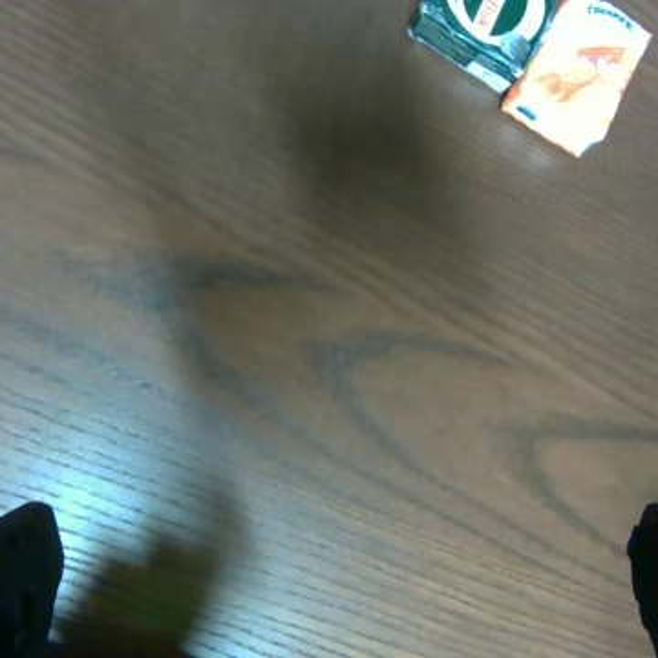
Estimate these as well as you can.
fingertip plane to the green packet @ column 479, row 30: 10.0 inches
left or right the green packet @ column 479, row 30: right
